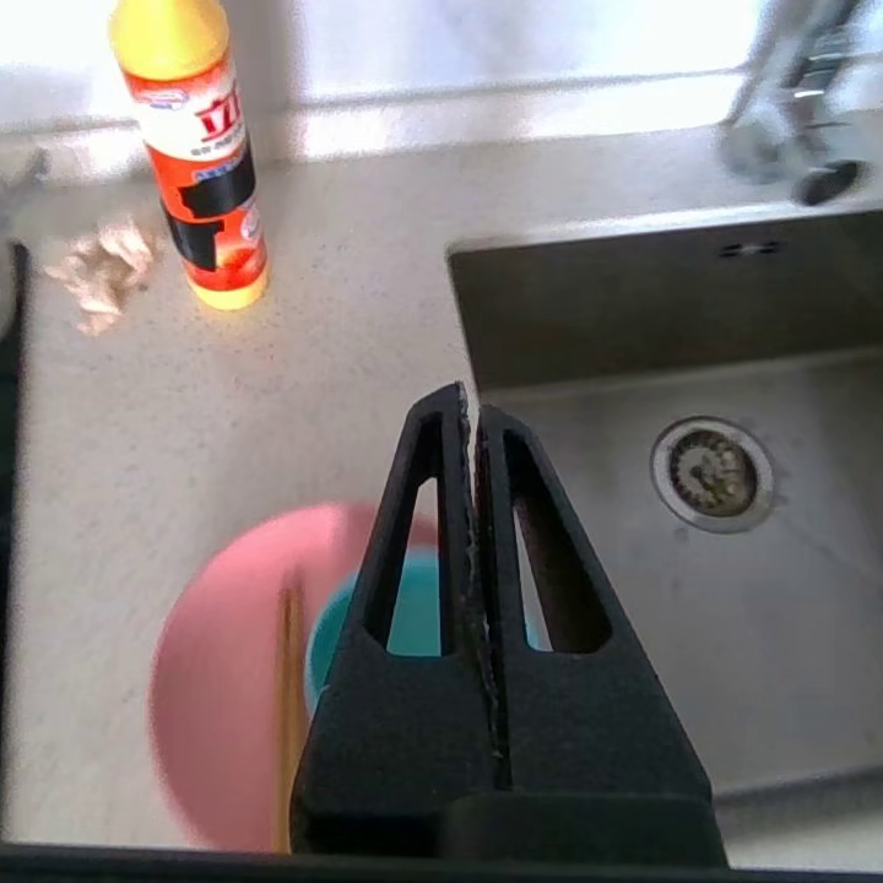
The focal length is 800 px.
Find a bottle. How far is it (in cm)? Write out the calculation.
Location: (195, 112)
Edge pixels: (151, 159), (248, 141)
Span in pixels = sqrt((248 - 151)**2 + (159 - 141)**2) = 99 px
Real span ~ 5.1 cm
Distance = focal length * real span / span in pixels = 800 * 5.1 / 99 = 41.2 cm
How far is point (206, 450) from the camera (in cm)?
49.4
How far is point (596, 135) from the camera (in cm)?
63.3
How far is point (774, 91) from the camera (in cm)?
55.4
